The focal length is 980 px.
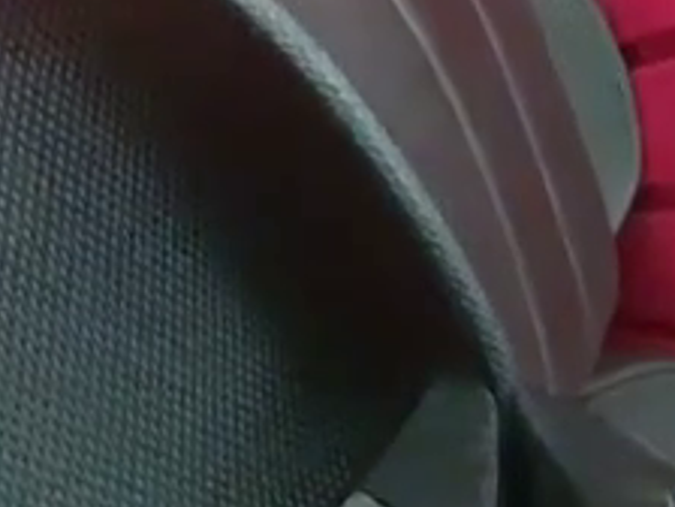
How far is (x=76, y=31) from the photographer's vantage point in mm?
134

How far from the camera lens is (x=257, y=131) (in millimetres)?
144

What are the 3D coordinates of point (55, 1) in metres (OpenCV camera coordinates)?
(-0.037, -0.033, 0.131)

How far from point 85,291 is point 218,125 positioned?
0.030 meters

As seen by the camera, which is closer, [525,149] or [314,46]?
[314,46]

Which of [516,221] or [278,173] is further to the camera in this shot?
[278,173]

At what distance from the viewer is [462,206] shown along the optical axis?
0.371 feet

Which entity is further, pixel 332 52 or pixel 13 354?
pixel 13 354

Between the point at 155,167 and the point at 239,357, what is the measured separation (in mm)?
32

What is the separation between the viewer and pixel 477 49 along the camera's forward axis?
0.431 ft

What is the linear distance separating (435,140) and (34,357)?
67mm

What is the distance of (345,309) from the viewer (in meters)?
0.153

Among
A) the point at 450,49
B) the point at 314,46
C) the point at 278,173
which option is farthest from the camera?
the point at 278,173

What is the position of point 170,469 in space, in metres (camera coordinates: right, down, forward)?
(-0.025, 0.032, 0.151)

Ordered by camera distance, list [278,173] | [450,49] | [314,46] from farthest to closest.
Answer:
[278,173], [450,49], [314,46]

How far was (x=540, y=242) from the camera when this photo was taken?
0.129 m

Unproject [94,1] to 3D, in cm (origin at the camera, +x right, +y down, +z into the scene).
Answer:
(-3.2, -3.4, 13.3)

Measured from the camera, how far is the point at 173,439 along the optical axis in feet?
0.494

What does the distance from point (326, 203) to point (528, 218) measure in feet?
0.109

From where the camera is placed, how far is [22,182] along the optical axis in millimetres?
138

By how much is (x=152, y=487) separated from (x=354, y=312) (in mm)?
40

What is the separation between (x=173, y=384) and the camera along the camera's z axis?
0.150 metres

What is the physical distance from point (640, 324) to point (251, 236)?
0.120 metres
